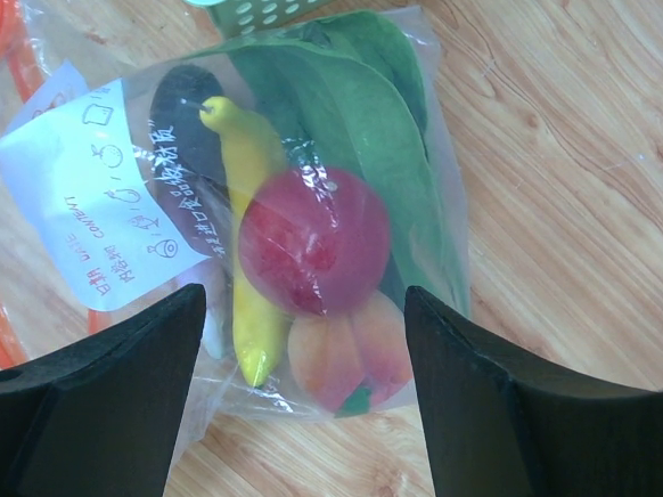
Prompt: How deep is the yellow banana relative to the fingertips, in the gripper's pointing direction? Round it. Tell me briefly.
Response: The yellow banana is 8 centimeters ahead.

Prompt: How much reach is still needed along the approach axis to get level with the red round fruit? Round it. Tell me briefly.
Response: I'd say 5 centimeters.

